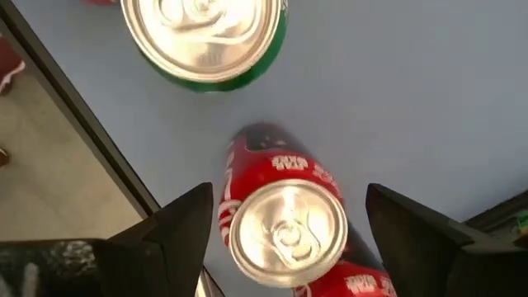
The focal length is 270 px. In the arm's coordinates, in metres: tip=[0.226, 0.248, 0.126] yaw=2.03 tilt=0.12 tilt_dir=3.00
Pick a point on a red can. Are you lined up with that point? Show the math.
Red can: at (287, 235)
Where the gripper would land: (292, 193)
Error right in the picture ≈ -0.002 m
Error up in the picture ≈ -0.019 m
Picture right, in the arm's axes = (cos(yaw), sin(yaw)) = (cos(2.03), sin(2.03)) = (-0.443, 0.896)
Picture up, in the arm's axes = (-sin(yaw), cos(yaw)) = (-0.896, -0.443)
Move = error right · picture right + error up · picture up = -0.002 · (-0.443, 0.896) + (-0.019) · (-0.896, -0.443) = (0.018, 0.007) m
Target = tip + move = (0.226, 0.248) + (0.018, 0.007) = (0.244, 0.255) m
Distance to move = √(0.018² + 0.007²) = 0.019 m
Lined up (within 0.02 m)? 0.019 < 0.02, so yes
